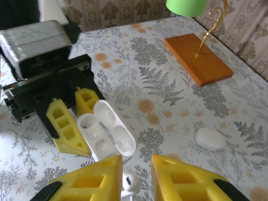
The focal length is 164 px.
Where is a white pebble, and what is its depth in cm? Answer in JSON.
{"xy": [210, 138], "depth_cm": 33.8}
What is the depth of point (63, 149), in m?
0.155
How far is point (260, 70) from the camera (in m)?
0.511
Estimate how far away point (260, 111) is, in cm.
42.1
